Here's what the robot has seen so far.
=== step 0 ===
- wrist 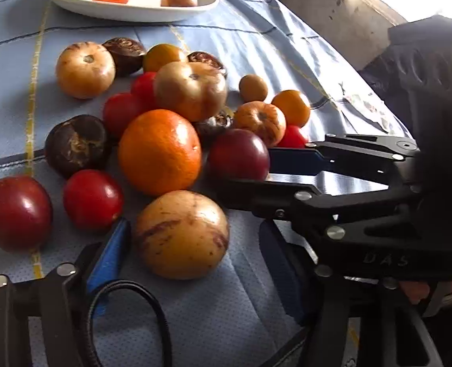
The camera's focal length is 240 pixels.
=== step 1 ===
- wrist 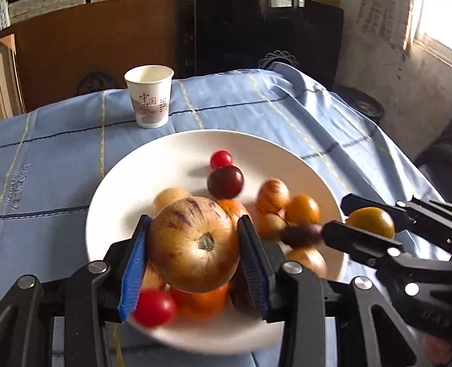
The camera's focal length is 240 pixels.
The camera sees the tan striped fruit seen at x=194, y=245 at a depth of 4.0 inches.
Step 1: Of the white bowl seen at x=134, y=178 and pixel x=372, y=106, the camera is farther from pixel x=372, y=106.
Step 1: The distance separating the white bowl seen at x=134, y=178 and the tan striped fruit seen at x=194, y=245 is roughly 7.0 inches.
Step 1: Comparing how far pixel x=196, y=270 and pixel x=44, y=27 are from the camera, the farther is pixel x=44, y=27.
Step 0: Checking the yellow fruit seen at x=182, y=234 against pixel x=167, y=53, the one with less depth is the yellow fruit seen at x=182, y=234.
